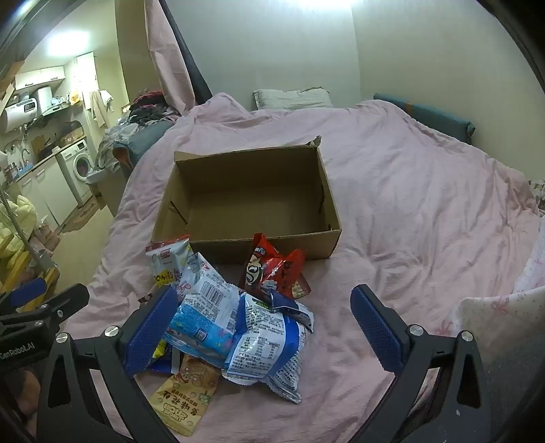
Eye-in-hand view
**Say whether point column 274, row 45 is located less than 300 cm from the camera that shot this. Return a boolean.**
true

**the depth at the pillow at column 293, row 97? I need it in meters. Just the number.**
1.437

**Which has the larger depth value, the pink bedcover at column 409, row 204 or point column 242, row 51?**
point column 242, row 51

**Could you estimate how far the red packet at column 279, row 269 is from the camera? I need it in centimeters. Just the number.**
23.4

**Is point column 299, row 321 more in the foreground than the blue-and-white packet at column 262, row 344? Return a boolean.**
false

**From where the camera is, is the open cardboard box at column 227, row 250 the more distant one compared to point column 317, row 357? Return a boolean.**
true

